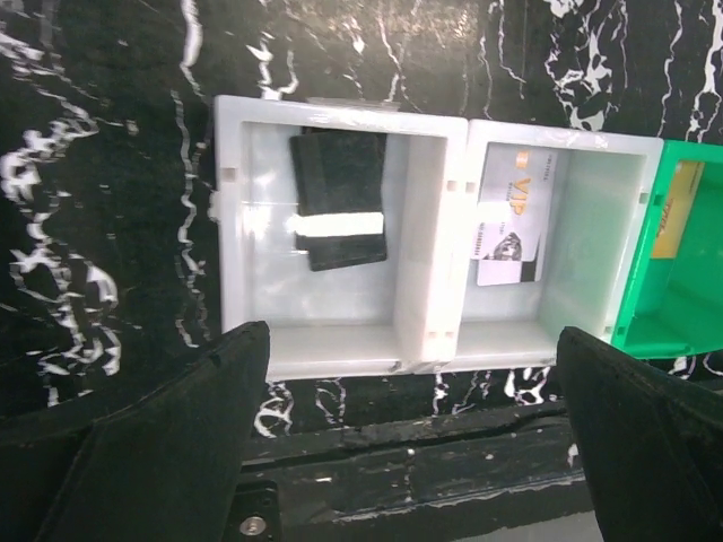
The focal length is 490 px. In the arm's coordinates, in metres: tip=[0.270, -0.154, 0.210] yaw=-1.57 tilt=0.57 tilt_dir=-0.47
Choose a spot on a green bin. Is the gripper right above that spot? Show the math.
Green bin: pixel (695, 290)
Going straight down, the gripper lands at: (333, 200)
Error right in the image ~ 0.283 m
Error up in the image ~ -0.084 m
Image right, in the arm's axes = (cos(yaw), sin(yaw)) = (cos(-1.57), sin(-1.57)) = (0.001, -1.000)
Image up, in the arm's axes = (-sin(yaw), cos(yaw)) = (1.000, 0.001)
Move = error right * image right + error up * image up = 0.283 * (0.001, -1.000) + (-0.084) * (1.000, 0.001) = (-0.084, -0.283) m
Target = tip + move = (0.270, -0.154) + (-0.084, -0.283) = (0.186, -0.437) m
Length of the move = sqrt((-0.084)**2 + (-0.283)**2) = 0.295 m
Lined up (within 0.02 m)? 0.295 >= 0.02, so no
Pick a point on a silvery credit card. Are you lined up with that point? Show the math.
Silvery credit card: pixel (521, 166)
Going straight down, the gripper lands at: (333, 200)
Error right in the image ~ 0.132 m
Error up in the image ~ 0.017 m
Image right, in the arm's axes = (cos(yaw), sin(yaw)) = (cos(-1.57), sin(-1.57)) = (0.001, -1.000)
Image up, in the arm's axes = (-sin(yaw), cos(yaw)) = (1.000, 0.001)
Move = error right * image right + error up * image up = 0.132 * (0.001, -1.000) + 0.017 * (1.000, 0.001) = (0.017, -0.132) m
Target = tip + move = (0.270, -0.154) + (0.017, -0.132) = (0.287, -0.286) m
Length of the move = sqrt(0.017**2 + (-0.132)**2) = 0.133 m
Lined up (within 0.02 m)? 0.133 >= 0.02, so no
